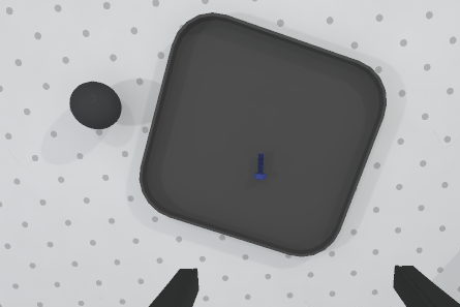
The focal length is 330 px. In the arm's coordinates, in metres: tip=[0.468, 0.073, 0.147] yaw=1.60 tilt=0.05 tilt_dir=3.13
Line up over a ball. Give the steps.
Ball: at (95, 105)
Spot straight below the gripper: (279, 188)
Error right in the picture ≈ -0.160 m
Error up in the picture ≈ 0.083 m
Picture right, in the arm's axes = (cos(yaw), sin(yaw)) = (cos(1.60), sin(1.60)) = (-0.029, 1.000)
Picture up, in the arm's axes = (-sin(yaw), cos(yaw)) = (-1.000, -0.029)
Move = error right * picture right + error up * picture up = -0.160 * (-0.029, 1.000) + 0.083 * (-1.000, -0.029) = (-0.078, -0.162) m
Goal = tip + move = (0.468, 0.073) + (-0.078, -0.162) = (0.390, -0.089) m
Distance to move = sqrt((-0.078)^2 + (-0.162)^2) = 0.180 m
Lined up to begin with (within 0.02 m)? 0.180 >= 0.02, so no
